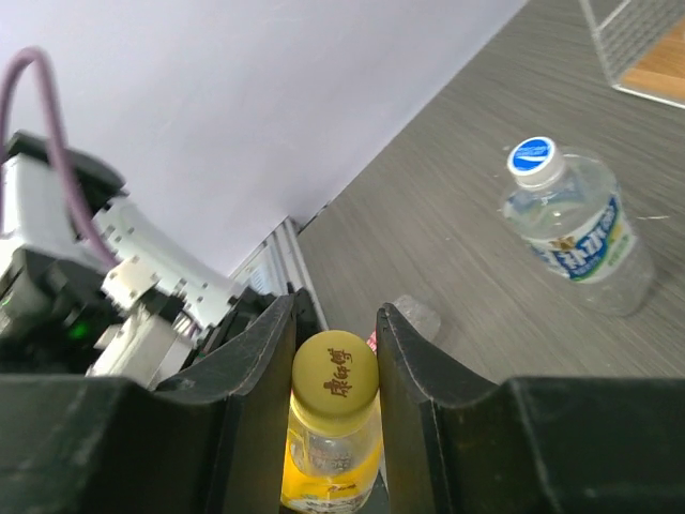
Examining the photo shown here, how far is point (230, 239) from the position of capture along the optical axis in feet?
2.798

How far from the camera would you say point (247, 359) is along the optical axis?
89mm

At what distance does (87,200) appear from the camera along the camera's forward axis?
1.563 feet

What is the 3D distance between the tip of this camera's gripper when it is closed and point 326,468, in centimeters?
6.4

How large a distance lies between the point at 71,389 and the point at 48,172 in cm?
49.4

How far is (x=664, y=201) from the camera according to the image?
1.268ft

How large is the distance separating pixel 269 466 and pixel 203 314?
0.446 meters

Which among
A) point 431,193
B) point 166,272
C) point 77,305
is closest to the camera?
point 77,305

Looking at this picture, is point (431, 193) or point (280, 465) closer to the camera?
point (280, 465)

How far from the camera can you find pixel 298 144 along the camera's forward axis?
770mm

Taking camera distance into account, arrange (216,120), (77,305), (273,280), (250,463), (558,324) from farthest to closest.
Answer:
(273,280) → (216,120) → (558,324) → (77,305) → (250,463)

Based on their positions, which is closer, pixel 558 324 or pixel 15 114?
pixel 558 324

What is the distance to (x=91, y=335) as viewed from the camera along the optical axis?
11.46 inches

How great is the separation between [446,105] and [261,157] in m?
0.336

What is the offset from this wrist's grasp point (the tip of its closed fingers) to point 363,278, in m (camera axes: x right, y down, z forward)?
(0.031, 0.015, 0.471)

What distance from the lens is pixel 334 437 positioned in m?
0.142

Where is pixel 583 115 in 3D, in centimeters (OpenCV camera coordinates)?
(28.3, -16.7, 49.0)

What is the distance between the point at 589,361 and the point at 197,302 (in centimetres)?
42.5

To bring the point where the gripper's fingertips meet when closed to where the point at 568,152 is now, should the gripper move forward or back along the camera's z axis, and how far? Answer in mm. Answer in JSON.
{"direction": "forward", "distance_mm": 141}

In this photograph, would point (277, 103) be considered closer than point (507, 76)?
No

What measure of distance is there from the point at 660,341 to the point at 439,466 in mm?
373

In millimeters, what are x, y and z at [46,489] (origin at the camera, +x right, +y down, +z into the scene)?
(-22, 18, 31)

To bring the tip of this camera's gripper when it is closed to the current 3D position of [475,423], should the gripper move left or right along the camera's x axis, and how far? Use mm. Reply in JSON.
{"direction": "right", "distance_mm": 17}

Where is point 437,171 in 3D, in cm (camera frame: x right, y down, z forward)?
(13.8, -12.5, 61.9)

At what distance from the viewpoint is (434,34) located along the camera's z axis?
71.3 cm

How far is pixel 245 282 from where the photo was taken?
851mm

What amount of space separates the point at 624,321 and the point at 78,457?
42.6 centimetres
